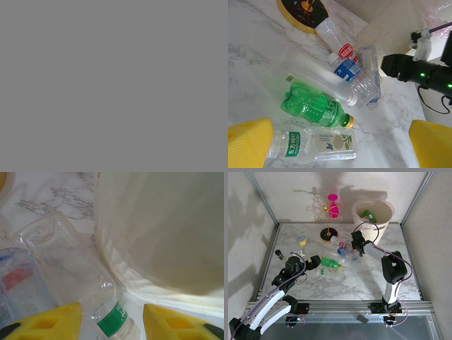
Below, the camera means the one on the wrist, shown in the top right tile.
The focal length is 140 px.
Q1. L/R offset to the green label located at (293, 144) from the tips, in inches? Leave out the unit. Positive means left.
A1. 3.0

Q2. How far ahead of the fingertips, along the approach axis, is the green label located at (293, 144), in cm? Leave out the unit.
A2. 7.2

